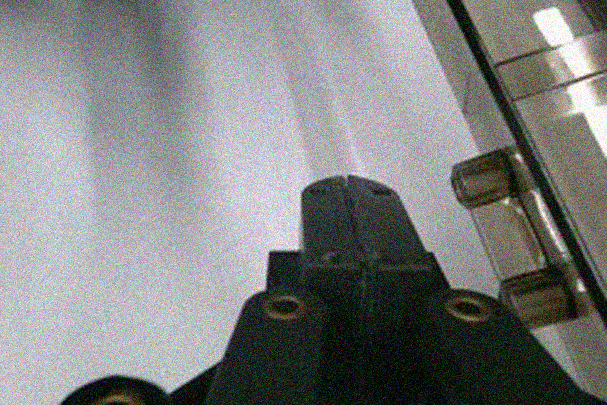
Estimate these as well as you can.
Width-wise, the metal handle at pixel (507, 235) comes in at 0.5 in.
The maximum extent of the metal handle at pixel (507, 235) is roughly 1.3 in.
